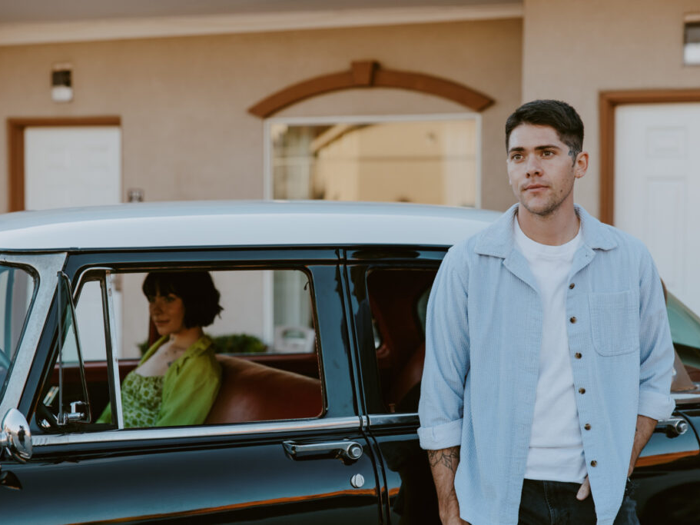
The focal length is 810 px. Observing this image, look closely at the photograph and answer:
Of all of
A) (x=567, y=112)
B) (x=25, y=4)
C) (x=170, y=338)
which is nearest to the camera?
(x=567, y=112)

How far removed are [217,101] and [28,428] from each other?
20.5 ft

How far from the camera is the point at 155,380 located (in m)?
3.16

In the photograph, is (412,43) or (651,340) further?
(412,43)

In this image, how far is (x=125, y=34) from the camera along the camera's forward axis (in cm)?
794

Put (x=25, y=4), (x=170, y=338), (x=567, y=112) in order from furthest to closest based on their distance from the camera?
(x=25, y=4)
(x=170, y=338)
(x=567, y=112)

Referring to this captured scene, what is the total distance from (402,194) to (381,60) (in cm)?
127

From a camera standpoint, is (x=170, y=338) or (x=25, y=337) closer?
(x=25, y=337)

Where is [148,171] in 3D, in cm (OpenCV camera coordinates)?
(-197, -89, 790)

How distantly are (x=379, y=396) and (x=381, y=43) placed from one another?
18.9ft

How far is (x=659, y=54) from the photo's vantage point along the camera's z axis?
620cm

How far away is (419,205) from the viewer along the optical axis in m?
2.74

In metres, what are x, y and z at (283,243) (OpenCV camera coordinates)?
(-0.19, -0.05, 2.23)

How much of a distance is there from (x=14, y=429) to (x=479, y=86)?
6.12 m

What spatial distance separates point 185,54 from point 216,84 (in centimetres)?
42

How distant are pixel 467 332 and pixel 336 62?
5931 mm

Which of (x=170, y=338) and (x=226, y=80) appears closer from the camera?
(x=170, y=338)

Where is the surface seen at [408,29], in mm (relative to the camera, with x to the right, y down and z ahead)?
(535, -2133, 7374)

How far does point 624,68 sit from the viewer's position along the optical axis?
6264 mm

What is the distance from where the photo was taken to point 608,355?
6.46ft

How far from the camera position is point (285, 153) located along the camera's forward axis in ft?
26.0

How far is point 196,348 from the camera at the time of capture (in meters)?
3.06

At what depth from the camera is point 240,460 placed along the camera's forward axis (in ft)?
6.82
